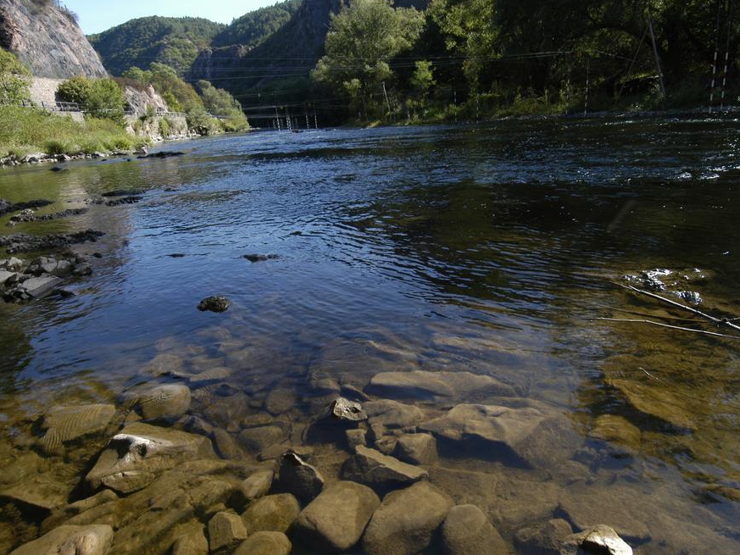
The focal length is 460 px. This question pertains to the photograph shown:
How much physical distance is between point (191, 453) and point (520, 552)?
2820 millimetres

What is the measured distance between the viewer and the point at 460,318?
6126mm

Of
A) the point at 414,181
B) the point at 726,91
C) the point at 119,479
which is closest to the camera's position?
the point at 119,479

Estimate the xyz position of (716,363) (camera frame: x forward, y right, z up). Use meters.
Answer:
(4.45, 3.46, -0.86)

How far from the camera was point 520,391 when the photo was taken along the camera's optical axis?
4.41 metres

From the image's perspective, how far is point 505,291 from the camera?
6.85 metres

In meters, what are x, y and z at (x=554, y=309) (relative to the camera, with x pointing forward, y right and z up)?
(6.05, 2.48, -0.43)

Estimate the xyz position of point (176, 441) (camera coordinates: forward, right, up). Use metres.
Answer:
(4.16, -1.75, -1.49)

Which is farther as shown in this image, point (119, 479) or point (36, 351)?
point (36, 351)

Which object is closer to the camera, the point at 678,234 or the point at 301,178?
the point at 678,234

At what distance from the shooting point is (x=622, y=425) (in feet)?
12.4

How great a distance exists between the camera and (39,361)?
20.0 feet

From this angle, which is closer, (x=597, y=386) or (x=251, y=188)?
(x=597, y=386)

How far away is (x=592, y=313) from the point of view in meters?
5.85

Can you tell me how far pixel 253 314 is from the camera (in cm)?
698

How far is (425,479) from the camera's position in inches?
138

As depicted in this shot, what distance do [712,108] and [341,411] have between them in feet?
136

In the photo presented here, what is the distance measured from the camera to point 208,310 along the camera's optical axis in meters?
7.33

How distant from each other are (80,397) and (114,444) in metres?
1.38

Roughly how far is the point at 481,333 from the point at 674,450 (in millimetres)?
2455

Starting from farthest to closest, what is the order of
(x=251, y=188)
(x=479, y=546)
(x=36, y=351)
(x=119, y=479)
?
(x=251, y=188) → (x=36, y=351) → (x=119, y=479) → (x=479, y=546)

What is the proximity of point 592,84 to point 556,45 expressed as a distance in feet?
23.0

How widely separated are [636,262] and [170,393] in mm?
7199
